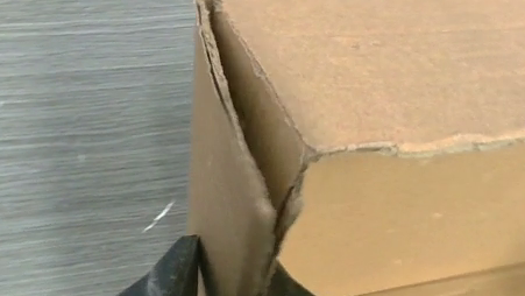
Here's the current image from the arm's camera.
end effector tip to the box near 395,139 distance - 80mm
